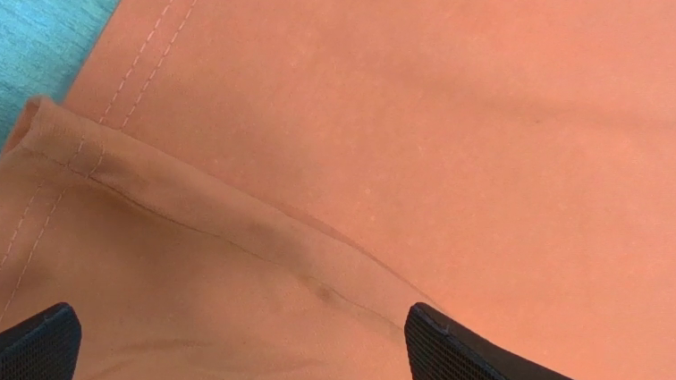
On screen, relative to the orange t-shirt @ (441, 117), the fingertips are lower.
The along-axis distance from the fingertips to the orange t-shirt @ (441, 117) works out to 8.1 centimetres.
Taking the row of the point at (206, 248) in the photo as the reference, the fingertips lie below it.
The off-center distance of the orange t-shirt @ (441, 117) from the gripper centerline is 6.7 centimetres to the right.
